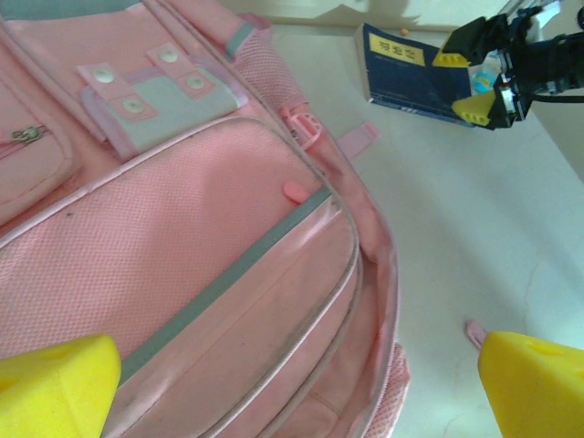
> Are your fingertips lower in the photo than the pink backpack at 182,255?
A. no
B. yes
B
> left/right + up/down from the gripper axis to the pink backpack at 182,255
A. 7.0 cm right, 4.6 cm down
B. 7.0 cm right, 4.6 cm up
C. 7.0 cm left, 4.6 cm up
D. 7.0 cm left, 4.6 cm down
D
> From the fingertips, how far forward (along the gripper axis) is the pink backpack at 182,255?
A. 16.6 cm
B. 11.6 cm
B
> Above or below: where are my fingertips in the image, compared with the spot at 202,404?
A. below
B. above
B
